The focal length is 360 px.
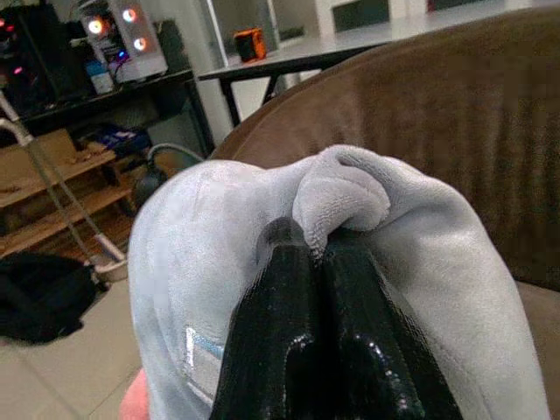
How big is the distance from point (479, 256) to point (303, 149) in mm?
495

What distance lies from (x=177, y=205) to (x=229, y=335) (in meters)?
0.087

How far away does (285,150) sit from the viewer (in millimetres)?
577

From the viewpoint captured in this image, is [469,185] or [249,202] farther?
[469,185]

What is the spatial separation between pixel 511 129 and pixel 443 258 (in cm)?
47.9

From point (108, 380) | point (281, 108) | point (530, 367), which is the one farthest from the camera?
point (108, 380)

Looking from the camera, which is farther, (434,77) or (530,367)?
(434,77)

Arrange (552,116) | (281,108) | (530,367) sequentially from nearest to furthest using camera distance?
(530,367) < (552,116) < (281,108)

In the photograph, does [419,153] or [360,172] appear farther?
[419,153]

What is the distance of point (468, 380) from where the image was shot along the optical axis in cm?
8.3

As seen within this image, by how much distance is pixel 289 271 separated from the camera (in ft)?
0.226

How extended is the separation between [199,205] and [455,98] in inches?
20.03

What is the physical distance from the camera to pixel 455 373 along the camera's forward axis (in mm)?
83

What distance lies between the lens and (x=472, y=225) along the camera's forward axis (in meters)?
0.103

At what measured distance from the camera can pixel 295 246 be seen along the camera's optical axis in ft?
0.251

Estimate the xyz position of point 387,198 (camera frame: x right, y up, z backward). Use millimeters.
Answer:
(28, 2, -94)

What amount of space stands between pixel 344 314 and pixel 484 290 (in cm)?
5.4

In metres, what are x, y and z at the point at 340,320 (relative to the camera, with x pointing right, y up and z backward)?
(0.011, -0.020, -0.062)

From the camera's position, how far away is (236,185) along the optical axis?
5.08 inches

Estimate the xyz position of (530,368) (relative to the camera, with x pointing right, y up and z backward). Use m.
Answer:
(0.064, -0.042, -0.091)

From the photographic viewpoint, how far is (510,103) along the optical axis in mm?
477

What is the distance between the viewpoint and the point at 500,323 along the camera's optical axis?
0.298 ft

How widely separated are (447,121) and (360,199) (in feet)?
1.661
